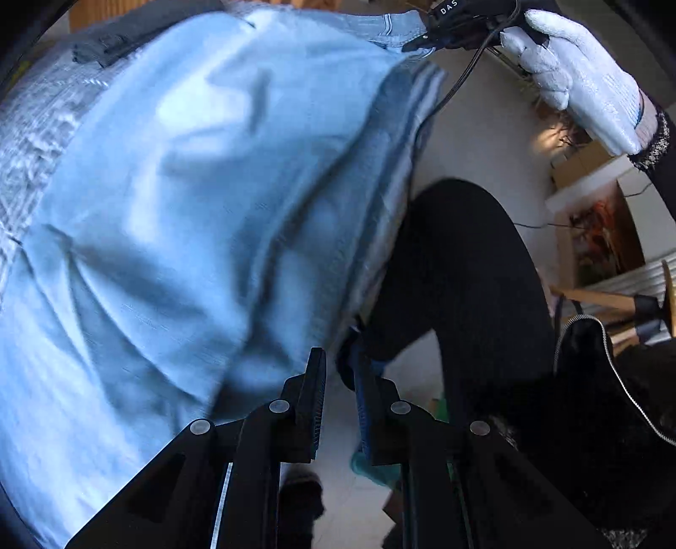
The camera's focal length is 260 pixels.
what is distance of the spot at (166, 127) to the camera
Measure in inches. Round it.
6
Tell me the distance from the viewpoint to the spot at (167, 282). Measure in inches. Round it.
5
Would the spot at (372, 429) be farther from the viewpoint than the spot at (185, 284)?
no
